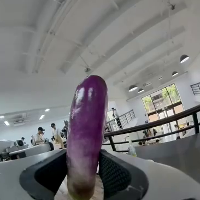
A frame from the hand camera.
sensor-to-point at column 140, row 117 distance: 798 cm.
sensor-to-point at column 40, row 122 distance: 550 cm.
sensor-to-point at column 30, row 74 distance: 216 cm.
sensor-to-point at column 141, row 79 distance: 715 cm.
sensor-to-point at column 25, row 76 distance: 201 cm.
